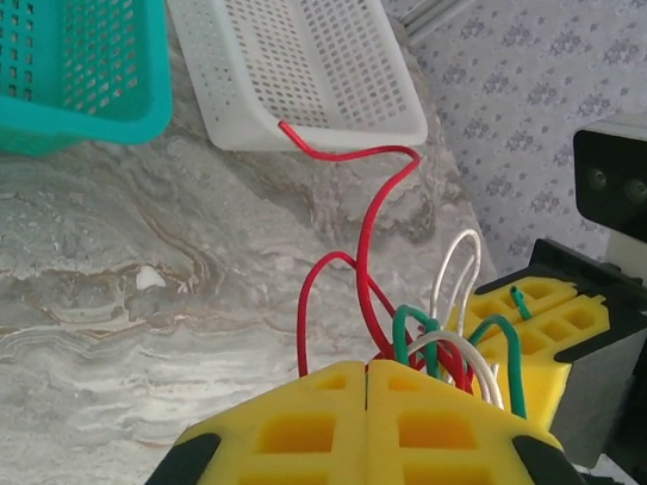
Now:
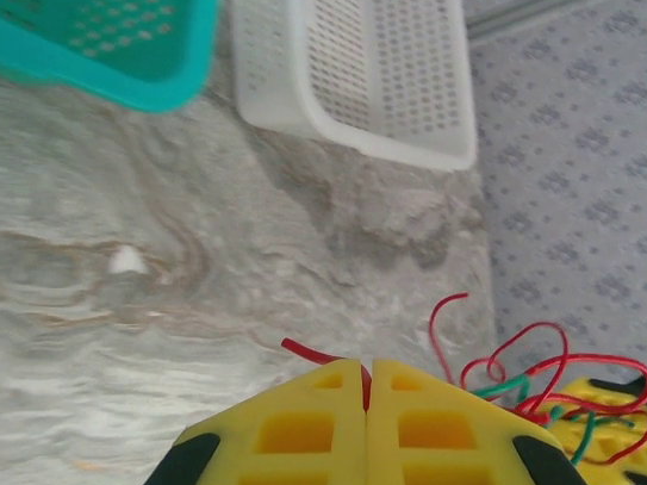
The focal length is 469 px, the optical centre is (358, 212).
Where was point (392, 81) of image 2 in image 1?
[341, 87]
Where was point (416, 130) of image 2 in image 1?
[372, 123]
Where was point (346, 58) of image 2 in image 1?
[296, 78]
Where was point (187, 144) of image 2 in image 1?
[175, 177]
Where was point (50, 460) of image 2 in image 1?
[124, 442]
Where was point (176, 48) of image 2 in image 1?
[144, 94]
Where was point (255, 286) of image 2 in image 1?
[261, 282]
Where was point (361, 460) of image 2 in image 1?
on the gripper
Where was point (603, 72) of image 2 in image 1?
[535, 31]
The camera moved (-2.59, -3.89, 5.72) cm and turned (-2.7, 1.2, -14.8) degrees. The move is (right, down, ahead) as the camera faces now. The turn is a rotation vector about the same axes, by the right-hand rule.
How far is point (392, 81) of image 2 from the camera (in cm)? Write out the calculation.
In image 1: (341, 87)
Lens distortion: small
Without the rotation = (341, 87) rotated by (2.7, -1.2, 14.8) degrees = (367, 62)
Parallax in x = 367 - 392 = -25 px
Pixels from centre = 367 - 358 = 9 px
Depth = (focal length * move right - pixels from centre * move ahead) / parallax = (469 * (-2.59) - 9 * 5.72) / (-25) = (-1214.71 - 51.48) / (-25) = -1266.19 / (-25) = 50.6 cm
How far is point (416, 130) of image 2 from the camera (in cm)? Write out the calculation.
In image 1: (372, 123)
Lens distortion: small
Without the rotation = (372, 123) rotated by (2.7, -1.2, 14.8) degrees = (388, 106)
Parallax in x = 388 - 416 = -28 px
Pixels from centre = 388 - 358 = 30 px
Depth = (focal length * move right - pixels from centre * move ahead) / parallax = (469 * (-2.59) - 30 * 5.72) / (-28) = (-1214.71 - 171.6) / (-28) = -1386.31 / (-28) = 49.5 cm
